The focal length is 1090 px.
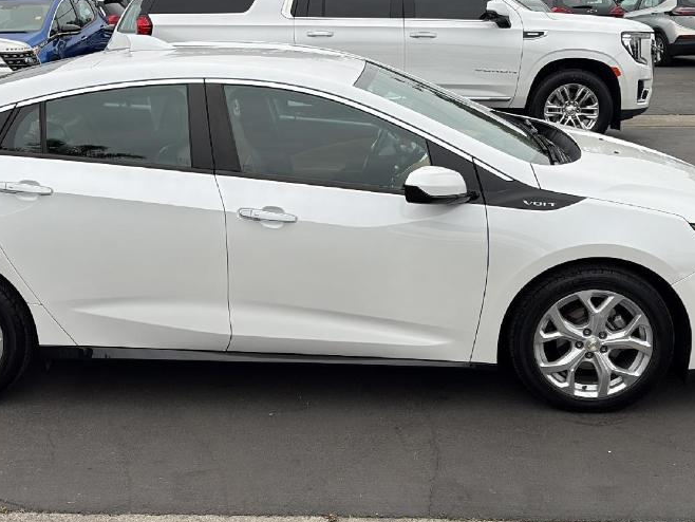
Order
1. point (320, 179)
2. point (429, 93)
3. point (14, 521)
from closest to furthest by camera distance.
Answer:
point (14, 521) → point (320, 179) → point (429, 93)

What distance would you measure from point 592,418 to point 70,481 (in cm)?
223

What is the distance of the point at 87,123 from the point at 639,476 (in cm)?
277

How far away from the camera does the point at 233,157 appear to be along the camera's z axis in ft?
15.5

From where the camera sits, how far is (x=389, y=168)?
470 cm

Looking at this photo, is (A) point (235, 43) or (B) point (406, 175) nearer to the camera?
(B) point (406, 175)

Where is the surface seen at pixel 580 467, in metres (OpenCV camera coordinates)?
(0.93, 0.82, 4.37)

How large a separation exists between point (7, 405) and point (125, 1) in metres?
18.8

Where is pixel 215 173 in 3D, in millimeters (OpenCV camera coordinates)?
(-567, -376, 4685)

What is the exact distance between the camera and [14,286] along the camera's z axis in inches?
188

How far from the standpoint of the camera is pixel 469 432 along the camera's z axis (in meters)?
4.70

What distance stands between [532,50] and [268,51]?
20.8 feet

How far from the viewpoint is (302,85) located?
15.7ft

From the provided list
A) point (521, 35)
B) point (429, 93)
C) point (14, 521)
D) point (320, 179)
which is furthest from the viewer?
point (521, 35)

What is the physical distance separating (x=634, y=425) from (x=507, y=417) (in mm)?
539

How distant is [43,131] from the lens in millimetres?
4816

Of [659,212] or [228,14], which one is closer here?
[659,212]

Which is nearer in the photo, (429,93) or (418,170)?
(418,170)

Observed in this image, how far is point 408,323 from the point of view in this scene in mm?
4690

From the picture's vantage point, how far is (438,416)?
4869mm

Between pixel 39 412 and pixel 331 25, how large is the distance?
286 inches

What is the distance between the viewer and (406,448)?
4.56 m

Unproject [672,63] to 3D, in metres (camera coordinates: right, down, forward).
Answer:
(6.20, -3.77, 21.07)
